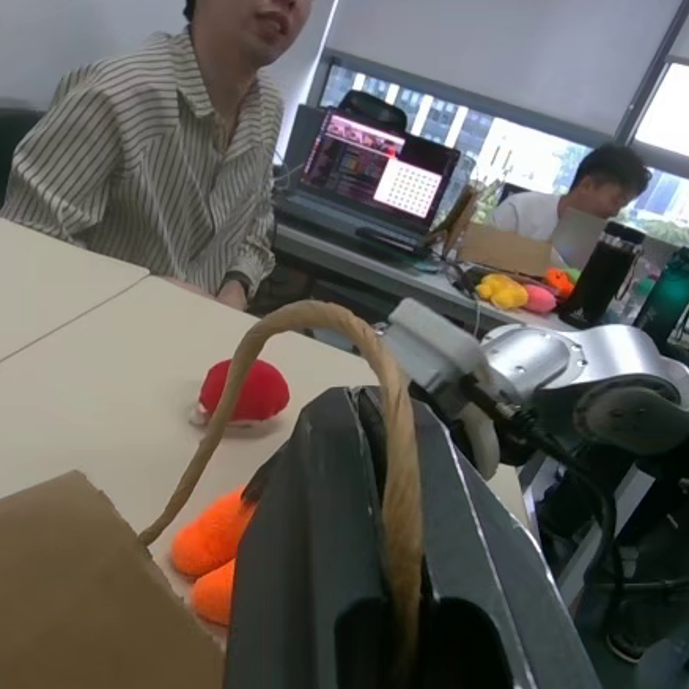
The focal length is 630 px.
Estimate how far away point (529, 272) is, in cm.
136.6
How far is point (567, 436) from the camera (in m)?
0.373
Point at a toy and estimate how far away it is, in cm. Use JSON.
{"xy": [496, 287], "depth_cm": 124.6}
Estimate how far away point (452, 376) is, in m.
0.313
